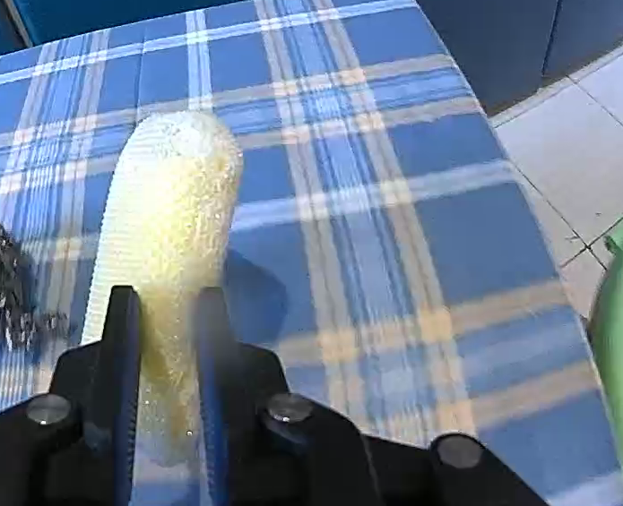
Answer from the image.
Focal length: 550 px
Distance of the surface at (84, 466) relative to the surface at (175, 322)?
Around 6.3 centimetres
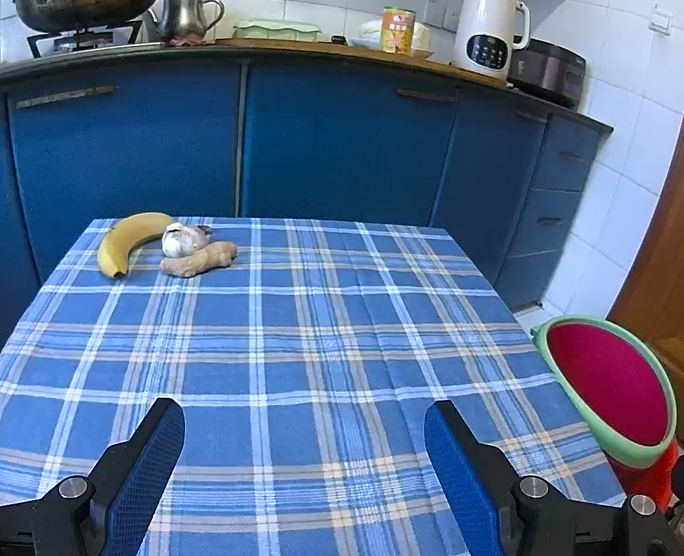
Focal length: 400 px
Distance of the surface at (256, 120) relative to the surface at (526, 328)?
Around 121.2 centimetres
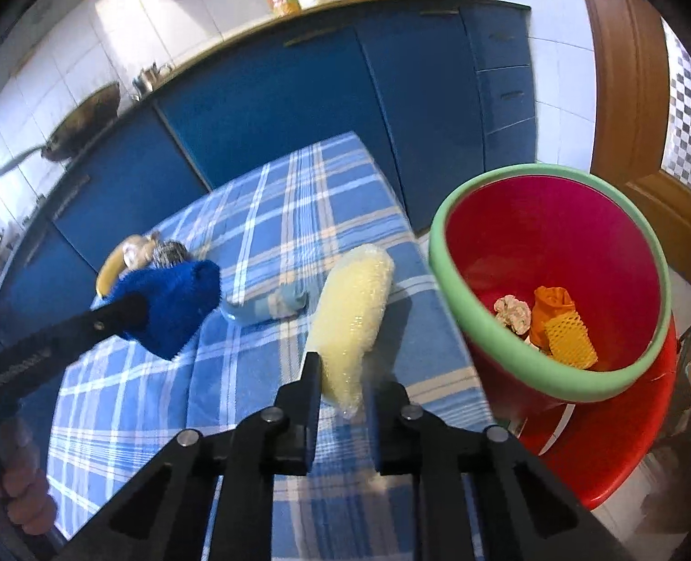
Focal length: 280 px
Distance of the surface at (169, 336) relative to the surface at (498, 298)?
Around 43.0 centimetres
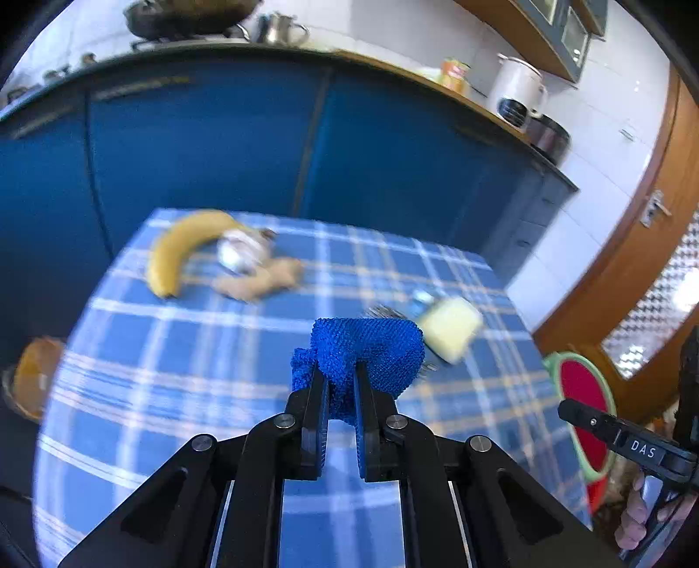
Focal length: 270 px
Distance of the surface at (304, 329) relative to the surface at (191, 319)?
Around 10.5 centimetres
